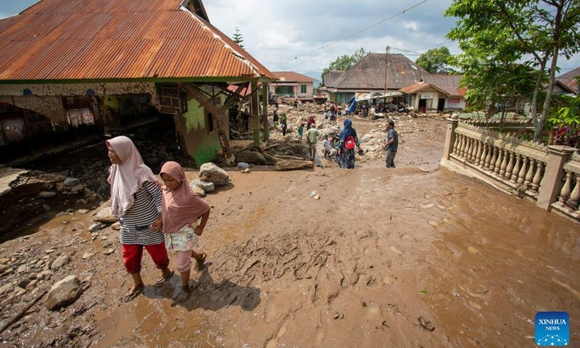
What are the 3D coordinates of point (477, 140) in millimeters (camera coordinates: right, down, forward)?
(4338, -780, 6406)

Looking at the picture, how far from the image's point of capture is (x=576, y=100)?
4.64 m

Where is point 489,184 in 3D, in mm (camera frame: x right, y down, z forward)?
(4233, 224, 5887)

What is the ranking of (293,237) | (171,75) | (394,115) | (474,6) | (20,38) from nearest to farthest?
1. (293,237)
2. (474,6)
3. (171,75)
4. (20,38)
5. (394,115)

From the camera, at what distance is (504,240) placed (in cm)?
386

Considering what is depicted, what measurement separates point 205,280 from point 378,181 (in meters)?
4.35

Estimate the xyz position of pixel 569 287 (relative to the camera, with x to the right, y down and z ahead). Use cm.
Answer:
(301, 122, 298)

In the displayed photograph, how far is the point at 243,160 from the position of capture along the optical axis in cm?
904

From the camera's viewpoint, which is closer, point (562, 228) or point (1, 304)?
point (1, 304)

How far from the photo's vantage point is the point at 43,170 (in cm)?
744

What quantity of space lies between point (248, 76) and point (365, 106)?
1014 inches

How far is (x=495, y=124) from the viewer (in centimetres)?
781

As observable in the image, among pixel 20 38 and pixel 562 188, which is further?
pixel 20 38

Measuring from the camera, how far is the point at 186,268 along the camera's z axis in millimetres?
2982

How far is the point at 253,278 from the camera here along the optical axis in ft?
10.6

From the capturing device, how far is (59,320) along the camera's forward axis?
2.83 metres

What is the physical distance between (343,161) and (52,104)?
932cm

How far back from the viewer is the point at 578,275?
3.16m

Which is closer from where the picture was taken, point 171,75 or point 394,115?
point 171,75

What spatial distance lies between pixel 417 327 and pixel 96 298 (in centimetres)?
335

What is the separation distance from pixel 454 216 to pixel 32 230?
7407 mm

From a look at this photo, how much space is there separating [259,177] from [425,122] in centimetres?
2326

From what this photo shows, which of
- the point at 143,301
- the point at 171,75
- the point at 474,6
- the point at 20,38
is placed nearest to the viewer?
the point at 143,301
